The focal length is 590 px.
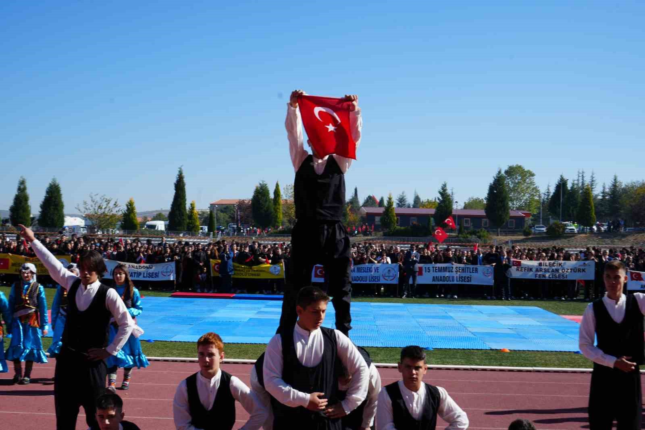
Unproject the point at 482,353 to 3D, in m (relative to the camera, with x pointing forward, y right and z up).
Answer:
(10.55, 2.89, -2.49)

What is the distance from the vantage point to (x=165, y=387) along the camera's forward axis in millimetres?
7793

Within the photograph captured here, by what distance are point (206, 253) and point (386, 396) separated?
17.2 m

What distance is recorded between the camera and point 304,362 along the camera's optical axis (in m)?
3.56

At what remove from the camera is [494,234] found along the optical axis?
63031mm

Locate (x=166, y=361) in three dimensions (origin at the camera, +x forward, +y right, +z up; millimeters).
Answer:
(9273, -2474, -2314)

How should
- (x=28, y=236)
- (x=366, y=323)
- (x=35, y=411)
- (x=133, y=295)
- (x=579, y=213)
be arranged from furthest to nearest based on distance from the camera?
(x=579, y=213) → (x=366, y=323) → (x=133, y=295) → (x=35, y=411) → (x=28, y=236)

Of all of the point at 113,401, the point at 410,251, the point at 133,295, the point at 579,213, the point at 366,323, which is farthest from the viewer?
the point at 579,213

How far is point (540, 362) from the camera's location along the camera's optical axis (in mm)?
9836

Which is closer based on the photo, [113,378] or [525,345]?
[113,378]

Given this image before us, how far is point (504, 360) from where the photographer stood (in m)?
9.90

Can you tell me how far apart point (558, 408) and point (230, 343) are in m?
6.13

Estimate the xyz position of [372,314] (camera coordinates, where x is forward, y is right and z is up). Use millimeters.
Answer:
(15336, 1315, -2592)

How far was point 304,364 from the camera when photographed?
356 centimetres

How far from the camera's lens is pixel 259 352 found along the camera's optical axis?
10.3 metres

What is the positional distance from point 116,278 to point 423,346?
5649 mm

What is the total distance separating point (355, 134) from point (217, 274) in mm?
15668

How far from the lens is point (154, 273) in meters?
20.2

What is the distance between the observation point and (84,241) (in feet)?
77.0

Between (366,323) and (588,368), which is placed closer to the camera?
(588,368)

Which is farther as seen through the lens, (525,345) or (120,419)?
(525,345)

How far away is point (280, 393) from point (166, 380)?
5.17 metres

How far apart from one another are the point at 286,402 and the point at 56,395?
2.29 meters
